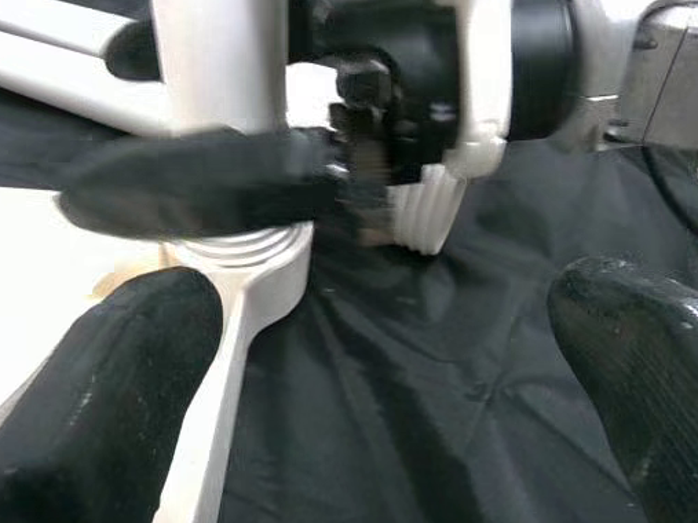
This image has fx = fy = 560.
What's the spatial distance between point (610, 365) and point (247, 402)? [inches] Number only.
6.5
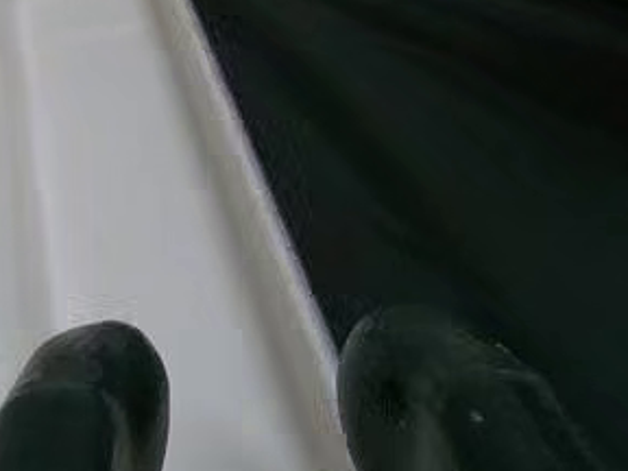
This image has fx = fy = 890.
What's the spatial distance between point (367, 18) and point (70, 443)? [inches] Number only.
9.4
